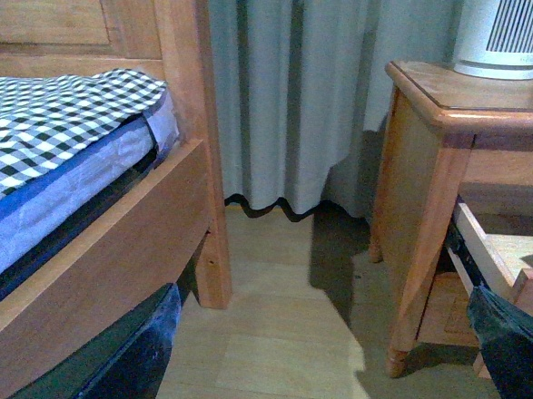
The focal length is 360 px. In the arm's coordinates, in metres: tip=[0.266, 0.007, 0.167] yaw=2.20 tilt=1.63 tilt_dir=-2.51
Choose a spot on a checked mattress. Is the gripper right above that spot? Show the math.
Checked mattress: at (64, 109)
Where the gripper would land: below the image
Error right in the image ≈ -0.239 m
Error up in the image ≈ 0.297 m
Image right, in the arm's axes = (cos(yaw), sin(yaw)) = (cos(2.20), sin(2.20)) = (-0.589, 0.808)
Image up, in the arm's axes = (-sin(yaw), cos(yaw)) = (-0.808, -0.589)
Move = error right * image right + error up * image up = -0.239 * (-0.589, 0.808) + 0.297 * (-0.808, -0.589) = (-0.099, -0.368) m
Goal = tip + move = (0.266, 0.007) + (-0.099, -0.368) = (0.167, -0.361) m
Distance to move = sqrt((-0.099)^2 + (-0.368)^2) = 0.381 m
Lined up (within 0.02 m)? 0.381 >= 0.02, so no
